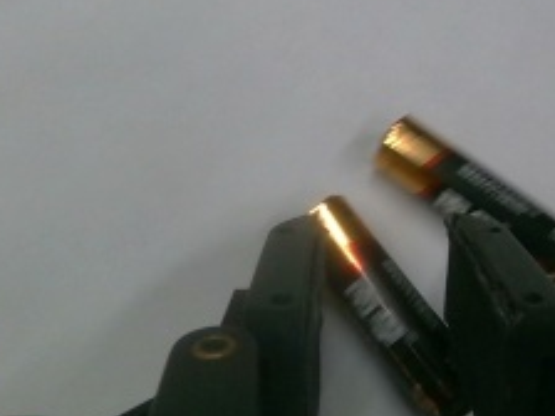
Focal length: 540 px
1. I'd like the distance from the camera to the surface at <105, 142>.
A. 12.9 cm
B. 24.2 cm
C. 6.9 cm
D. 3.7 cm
A. 12.9 cm
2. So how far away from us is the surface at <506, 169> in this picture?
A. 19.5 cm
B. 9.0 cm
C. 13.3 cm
C. 13.3 cm
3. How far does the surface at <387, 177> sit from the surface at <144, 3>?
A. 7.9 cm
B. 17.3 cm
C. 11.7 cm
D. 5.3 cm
A. 7.9 cm
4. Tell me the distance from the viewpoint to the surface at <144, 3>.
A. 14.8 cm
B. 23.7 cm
A. 14.8 cm
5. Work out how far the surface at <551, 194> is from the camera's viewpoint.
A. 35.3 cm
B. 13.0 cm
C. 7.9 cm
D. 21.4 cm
B. 13.0 cm
